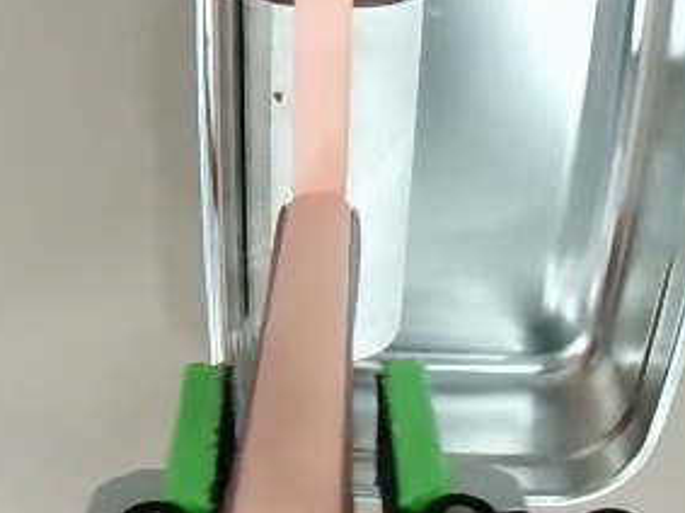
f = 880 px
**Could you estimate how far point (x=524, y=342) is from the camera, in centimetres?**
roughly 29.0 centimetres

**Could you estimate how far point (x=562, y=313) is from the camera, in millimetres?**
roughly 284 millimetres

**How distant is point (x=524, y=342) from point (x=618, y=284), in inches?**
roughly 1.6 inches

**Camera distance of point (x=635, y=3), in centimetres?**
roughly 23.1 centimetres

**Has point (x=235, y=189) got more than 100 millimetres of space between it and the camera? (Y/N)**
Y

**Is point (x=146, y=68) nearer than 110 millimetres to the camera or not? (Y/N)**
N

